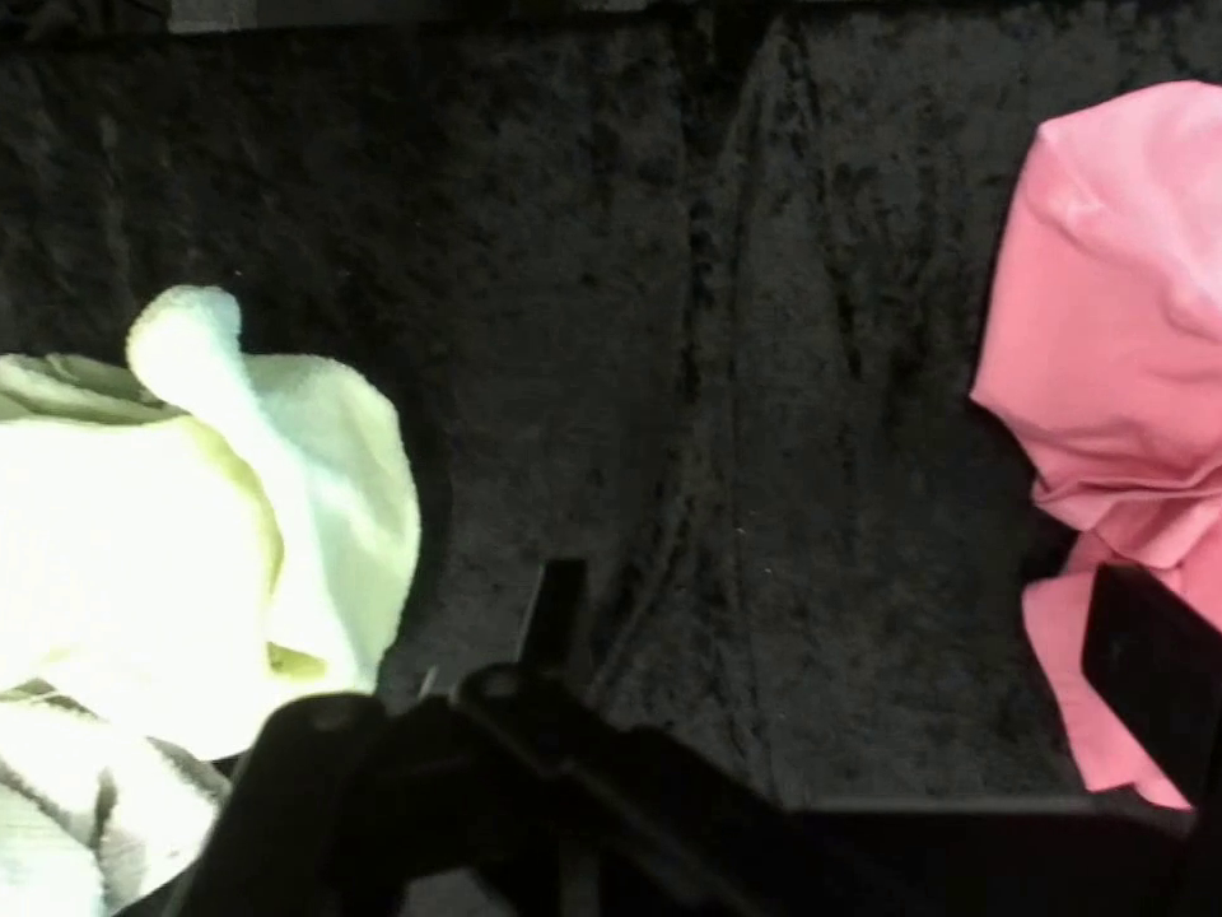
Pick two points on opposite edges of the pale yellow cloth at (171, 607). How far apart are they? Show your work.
Real size ≈ 13.6 cm
Edge pixels: (86, 359), (222, 755)
Apparent size = √((222 - 86)² + (755 - 359)²) = 419 px
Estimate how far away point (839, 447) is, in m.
0.343
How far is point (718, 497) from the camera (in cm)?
34.7
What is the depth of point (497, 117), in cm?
31.7
